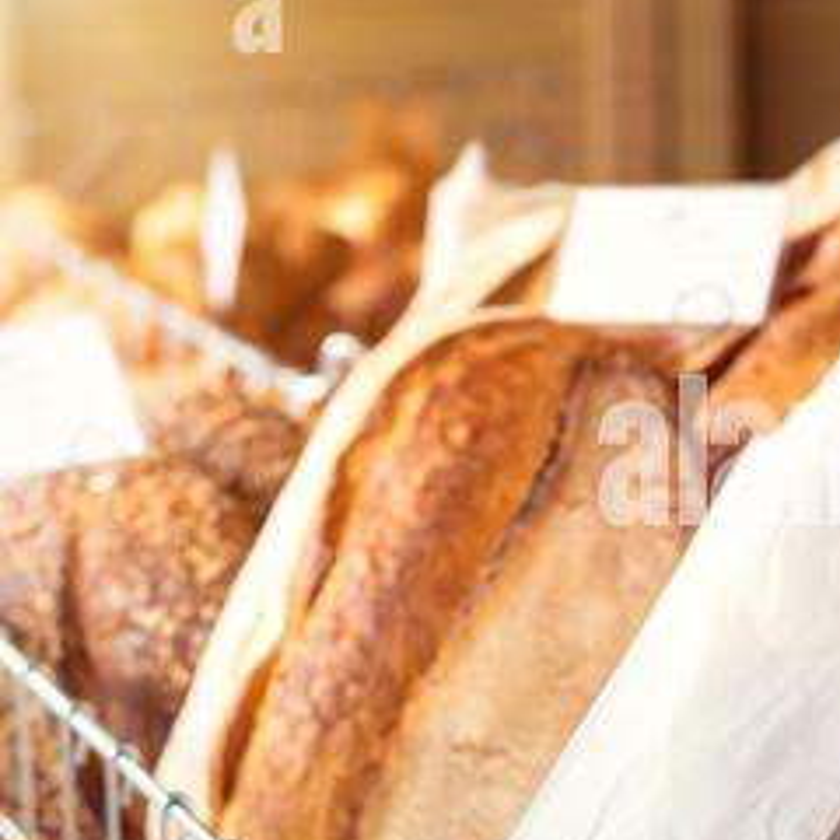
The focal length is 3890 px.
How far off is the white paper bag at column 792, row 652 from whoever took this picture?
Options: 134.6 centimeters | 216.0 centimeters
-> 134.6 centimeters
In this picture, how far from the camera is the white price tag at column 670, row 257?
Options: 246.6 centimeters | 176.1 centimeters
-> 176.1 centimeters
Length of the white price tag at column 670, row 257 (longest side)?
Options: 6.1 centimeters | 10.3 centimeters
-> 10.3 centimeters
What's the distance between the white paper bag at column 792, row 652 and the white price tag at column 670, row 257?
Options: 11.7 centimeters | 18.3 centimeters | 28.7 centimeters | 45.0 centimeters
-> 45.0 centimeters
